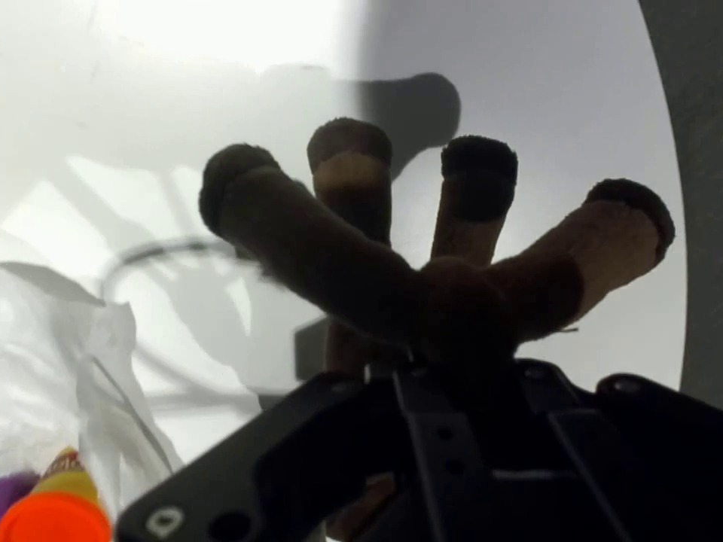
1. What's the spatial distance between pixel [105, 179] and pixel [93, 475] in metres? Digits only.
0.142
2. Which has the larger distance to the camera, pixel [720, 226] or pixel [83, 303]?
pixel [720, 226]
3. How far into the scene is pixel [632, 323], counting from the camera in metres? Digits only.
0.329
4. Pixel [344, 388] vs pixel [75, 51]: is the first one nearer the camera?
yes
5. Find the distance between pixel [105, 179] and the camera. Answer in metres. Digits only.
0.265
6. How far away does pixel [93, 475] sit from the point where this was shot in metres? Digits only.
0.259
